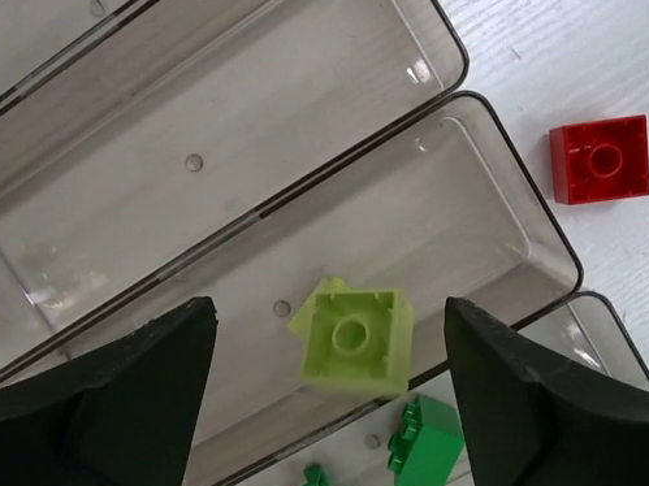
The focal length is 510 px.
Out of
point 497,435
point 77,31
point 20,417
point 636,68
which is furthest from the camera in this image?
point 77,31

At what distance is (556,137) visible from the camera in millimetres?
204

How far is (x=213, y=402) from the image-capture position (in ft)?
0.821

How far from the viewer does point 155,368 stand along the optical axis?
108 mm

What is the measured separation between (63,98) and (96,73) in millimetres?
20

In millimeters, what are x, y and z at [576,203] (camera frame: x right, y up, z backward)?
(101, 16, -198)

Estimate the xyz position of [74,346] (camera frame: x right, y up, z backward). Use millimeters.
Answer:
(-123, -51, -254)

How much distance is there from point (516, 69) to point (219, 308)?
6.76 inches

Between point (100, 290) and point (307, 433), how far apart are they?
0.129 metres

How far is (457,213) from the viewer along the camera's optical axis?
0.735 feet

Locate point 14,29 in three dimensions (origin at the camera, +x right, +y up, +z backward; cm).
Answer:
(-14.1, 9.8, -23.8)

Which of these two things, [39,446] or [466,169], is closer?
[39,446]

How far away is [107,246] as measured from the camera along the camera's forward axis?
0.809 ft

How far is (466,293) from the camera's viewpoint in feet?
0.748

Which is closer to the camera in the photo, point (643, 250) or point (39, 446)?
point (39, 446)

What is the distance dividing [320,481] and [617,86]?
22.2cm

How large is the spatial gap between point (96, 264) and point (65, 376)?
17.1 centimetres

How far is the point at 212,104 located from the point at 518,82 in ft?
0.441

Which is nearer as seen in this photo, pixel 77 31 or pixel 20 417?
pixel 20 417

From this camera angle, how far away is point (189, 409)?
0.130m

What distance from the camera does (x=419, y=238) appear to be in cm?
22.7

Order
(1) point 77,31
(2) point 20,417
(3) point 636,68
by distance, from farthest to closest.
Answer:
1. (1) point 77,31
2. (3) point 636,68
3. (2) point 20,417

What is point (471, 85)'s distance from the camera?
21.7 centimetres
